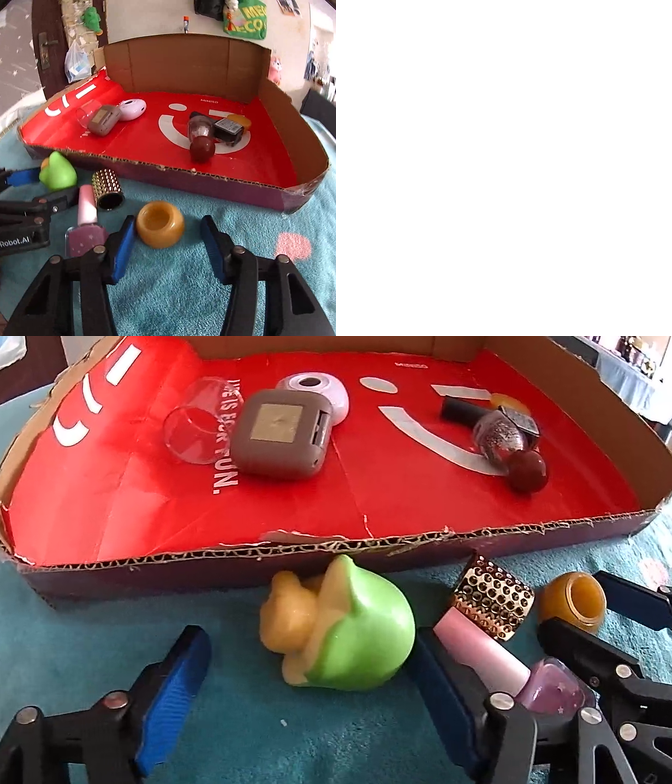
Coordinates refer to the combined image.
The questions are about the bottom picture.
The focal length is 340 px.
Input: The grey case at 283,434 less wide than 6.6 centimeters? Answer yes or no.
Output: yes
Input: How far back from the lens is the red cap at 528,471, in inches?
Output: 6.4 inches
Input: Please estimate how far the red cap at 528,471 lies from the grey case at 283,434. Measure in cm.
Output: 14.1 centimeters
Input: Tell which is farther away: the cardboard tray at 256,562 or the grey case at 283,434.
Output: the grey case
